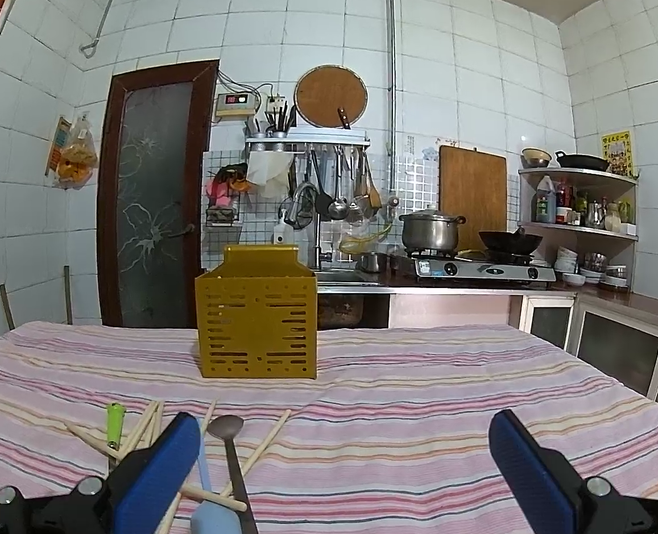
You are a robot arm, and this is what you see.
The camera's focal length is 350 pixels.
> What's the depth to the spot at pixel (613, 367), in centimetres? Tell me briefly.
The z-distance from the camera to the spot at pixel (613, 367) is 106.3 cm.
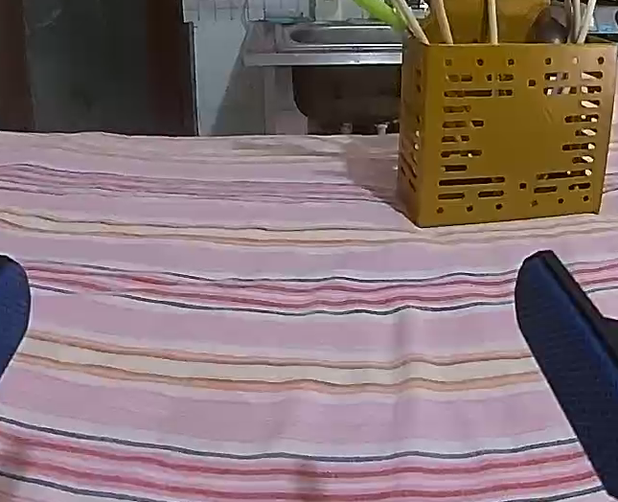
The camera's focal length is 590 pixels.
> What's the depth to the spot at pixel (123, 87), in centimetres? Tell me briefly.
The z-distance from the camera to the spot at pixel (123, 87) is 165.8 cm.
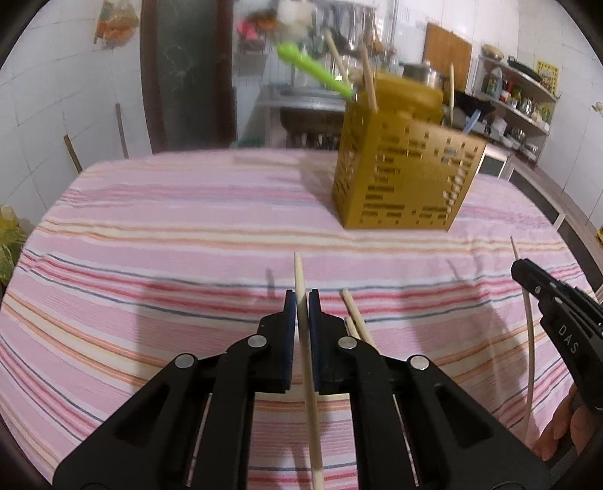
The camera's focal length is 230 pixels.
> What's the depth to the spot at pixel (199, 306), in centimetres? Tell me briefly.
The z-distance from the camera to the spot at pixel (199, 306) is 16.2 cm.
